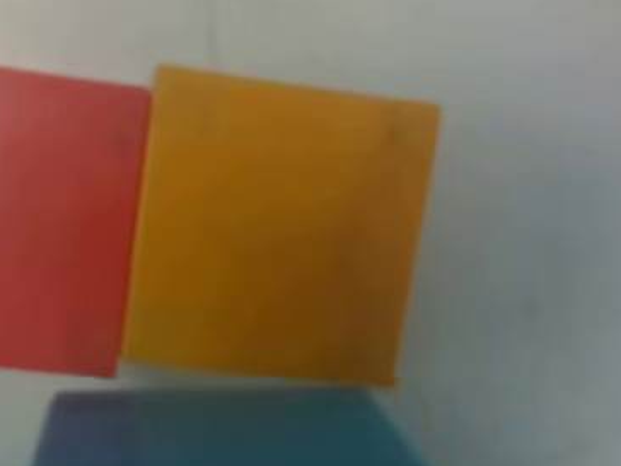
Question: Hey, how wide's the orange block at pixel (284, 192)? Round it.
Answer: 4 cm

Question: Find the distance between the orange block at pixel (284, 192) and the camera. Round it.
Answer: 14 cm

